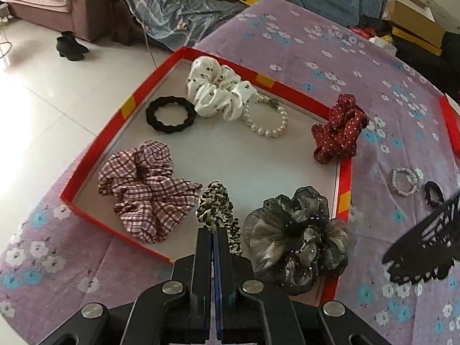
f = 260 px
Width across the black scrunchie located at column 164, row 100, please. Round it.

6 cm

What's the length of the vector from the shallow red-rimmed tray located at column 255, row 167 to the black scrunchie located at column 164, row 100? Round it.

13 cm

What distance separates the black scrunchie located at column 164, row 100 from the camera? Round it.

30 cm

Estimate depth: the shallow red-rimmed tray located at column 255, row 167. Round it.

28 cm

